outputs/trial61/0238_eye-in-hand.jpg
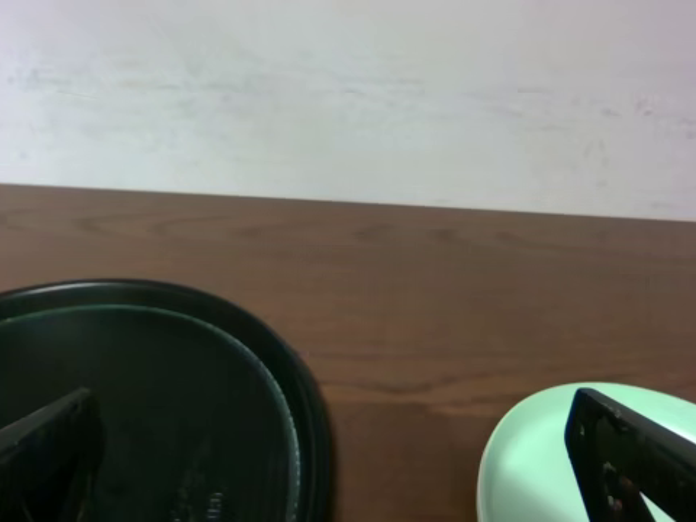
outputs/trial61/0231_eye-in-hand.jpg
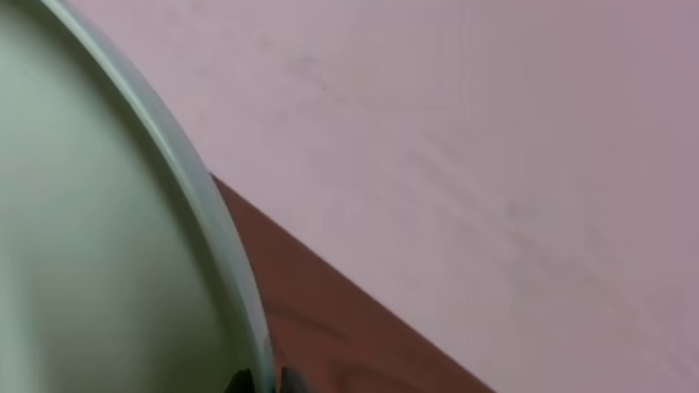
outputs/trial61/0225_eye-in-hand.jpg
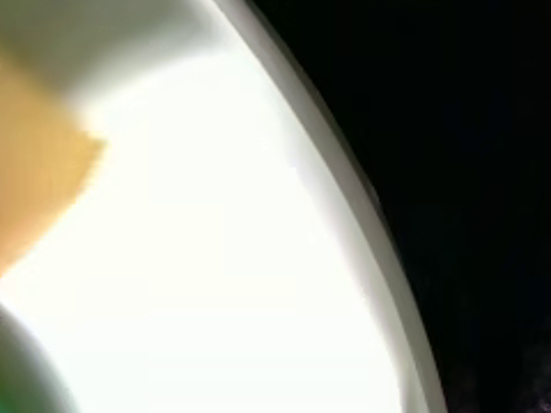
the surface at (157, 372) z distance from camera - 106 millimeters
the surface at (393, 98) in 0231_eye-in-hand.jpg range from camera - 454 millimeters
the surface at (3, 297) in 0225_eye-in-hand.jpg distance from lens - 110 millimeters
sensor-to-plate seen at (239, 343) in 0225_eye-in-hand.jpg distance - 99 millimeters
